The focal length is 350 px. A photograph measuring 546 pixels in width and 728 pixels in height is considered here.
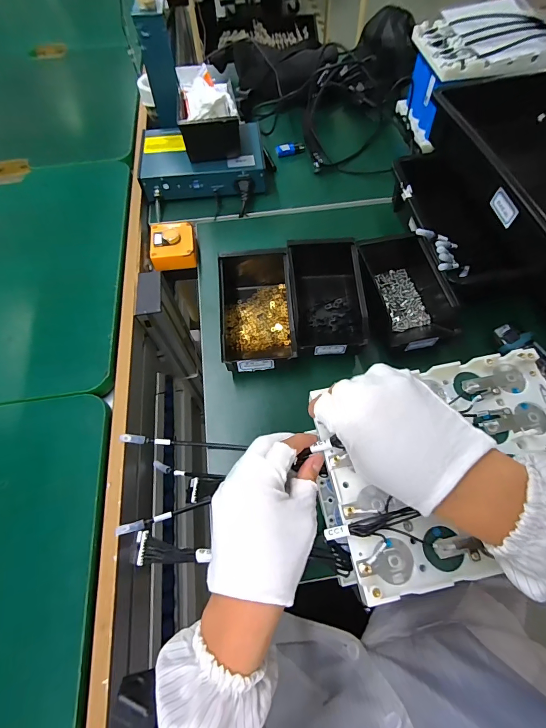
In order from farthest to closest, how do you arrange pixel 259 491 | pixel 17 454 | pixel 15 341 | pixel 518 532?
1. pixel 15 341
2. pixel 17 454
3. pixel 259 491
4. pixel 518 532

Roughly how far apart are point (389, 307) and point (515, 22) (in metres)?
0.616

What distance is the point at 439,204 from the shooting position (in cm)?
63.4

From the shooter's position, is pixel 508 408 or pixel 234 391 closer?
pixel 508 408

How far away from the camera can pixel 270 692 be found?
246mm

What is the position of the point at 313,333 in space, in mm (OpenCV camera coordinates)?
(63, -47, 541)

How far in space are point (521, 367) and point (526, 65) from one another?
61.2 centimetres

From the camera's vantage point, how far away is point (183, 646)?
10.50 inches

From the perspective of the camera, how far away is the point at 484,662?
0.368 m

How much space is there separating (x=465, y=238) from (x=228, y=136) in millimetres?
466

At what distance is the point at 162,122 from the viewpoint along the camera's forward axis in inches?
29.69

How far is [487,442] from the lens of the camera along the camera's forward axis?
230 mm

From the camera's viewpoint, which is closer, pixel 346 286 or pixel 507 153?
pixel 346 286

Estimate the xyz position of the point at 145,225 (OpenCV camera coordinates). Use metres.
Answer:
(-0.239, -0.260, 0.665)

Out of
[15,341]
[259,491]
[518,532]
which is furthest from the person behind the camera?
[15,341]

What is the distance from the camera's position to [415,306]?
562 millimetres

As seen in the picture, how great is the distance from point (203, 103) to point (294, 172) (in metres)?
0.213

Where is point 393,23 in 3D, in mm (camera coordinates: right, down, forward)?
(265, -746, 762)

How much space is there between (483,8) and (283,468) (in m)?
0.945

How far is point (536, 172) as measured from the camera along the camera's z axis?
26.94 inches

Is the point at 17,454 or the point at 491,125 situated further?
the point at 491,125

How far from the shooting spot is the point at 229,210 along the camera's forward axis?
69.2 cm

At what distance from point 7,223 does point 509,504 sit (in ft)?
2.831
